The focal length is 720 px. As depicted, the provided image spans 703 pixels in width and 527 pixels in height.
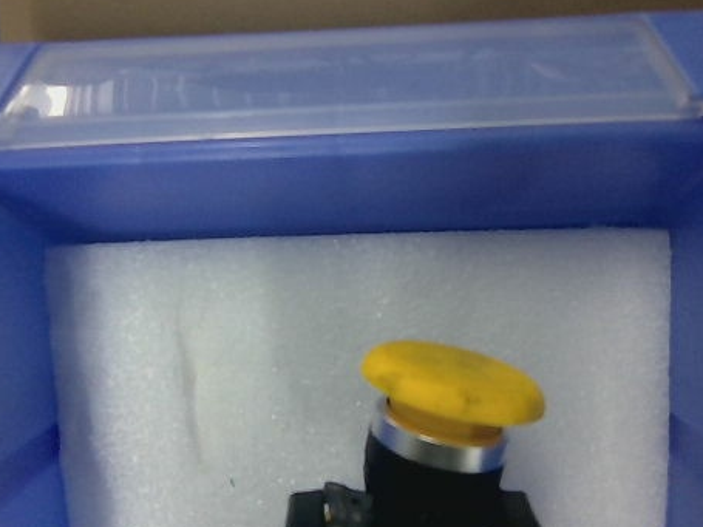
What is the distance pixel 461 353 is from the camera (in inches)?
6.07

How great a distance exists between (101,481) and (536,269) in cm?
13.6

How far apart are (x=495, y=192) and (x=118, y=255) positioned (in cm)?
10.4

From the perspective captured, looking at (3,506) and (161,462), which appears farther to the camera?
(161,462)

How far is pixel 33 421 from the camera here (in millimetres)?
194

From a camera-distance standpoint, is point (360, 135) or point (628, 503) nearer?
point (360, 135)

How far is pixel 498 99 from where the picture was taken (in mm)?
158

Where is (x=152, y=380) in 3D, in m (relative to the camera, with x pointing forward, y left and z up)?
(0.201, 0.056, -0.033)

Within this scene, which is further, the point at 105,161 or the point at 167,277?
the point at 167,277

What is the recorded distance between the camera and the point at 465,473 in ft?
0.452

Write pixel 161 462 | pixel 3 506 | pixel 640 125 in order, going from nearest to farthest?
pixel 640 125 < pixel 3 506 < pixel 161 462

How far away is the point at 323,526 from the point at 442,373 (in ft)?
0.126

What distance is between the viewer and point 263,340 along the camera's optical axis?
0.199 meters

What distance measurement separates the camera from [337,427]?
0.199 meters

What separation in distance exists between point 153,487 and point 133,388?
29mm

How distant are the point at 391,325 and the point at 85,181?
0.087 metres

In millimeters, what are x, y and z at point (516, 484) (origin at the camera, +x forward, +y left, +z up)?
(199, -46, -62)

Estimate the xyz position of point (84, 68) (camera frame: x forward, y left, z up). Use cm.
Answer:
(17.1, 6.4, 4.6)

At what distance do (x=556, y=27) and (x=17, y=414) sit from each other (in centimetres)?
16.7

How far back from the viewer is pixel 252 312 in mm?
199

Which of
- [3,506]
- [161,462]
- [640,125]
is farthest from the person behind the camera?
[161,462]

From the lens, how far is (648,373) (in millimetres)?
195

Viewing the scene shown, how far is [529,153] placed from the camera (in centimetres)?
16.0
